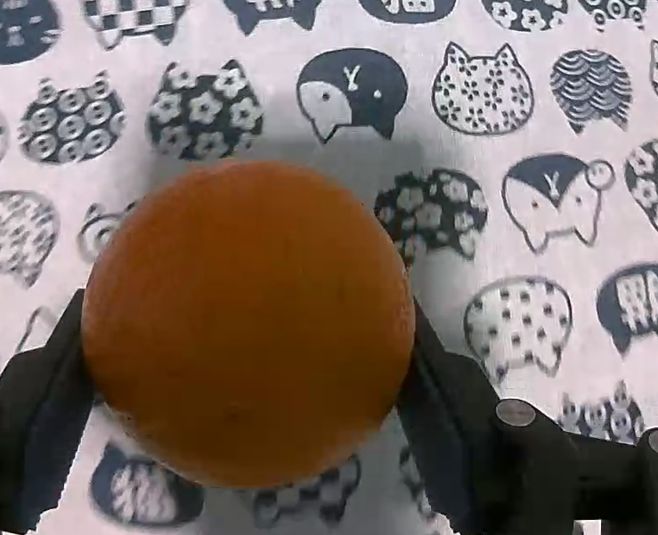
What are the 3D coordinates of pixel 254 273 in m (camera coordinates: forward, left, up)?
(0.082, 0.011, -0.001)

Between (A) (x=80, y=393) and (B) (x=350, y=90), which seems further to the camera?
(B) (x=350, y=90)

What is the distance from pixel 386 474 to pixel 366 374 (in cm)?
10.3

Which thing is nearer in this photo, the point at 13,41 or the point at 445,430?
the point at 445,430

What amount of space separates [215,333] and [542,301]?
143 millimetres

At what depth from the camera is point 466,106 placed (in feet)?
0.633

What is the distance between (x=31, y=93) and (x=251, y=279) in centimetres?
15.4

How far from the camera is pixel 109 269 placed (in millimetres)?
89

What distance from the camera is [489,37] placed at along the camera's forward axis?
19.3 centimetres

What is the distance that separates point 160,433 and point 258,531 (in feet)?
0.335

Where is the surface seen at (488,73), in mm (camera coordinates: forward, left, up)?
(194, -62, 71)

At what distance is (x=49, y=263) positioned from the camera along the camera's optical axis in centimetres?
17.7

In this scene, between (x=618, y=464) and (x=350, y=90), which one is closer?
(x=618, y=464)

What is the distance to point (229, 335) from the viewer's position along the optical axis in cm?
8.2

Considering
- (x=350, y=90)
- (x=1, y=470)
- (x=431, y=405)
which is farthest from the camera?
(x=350, y=90)

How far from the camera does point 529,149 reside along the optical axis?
7.69 inches

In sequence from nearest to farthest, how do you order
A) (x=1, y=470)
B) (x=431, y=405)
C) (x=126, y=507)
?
(x=1, y=470)
(x=431, y=405)
(x=126, y=507)

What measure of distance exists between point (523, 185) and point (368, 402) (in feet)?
0.429

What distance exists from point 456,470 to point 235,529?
0.122m

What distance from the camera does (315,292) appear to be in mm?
84

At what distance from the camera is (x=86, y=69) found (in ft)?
0.594

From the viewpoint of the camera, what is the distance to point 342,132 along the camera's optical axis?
191 millimetres

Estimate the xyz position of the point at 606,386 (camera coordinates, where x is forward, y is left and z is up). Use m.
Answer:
(0.184, -0.104, -0.048)
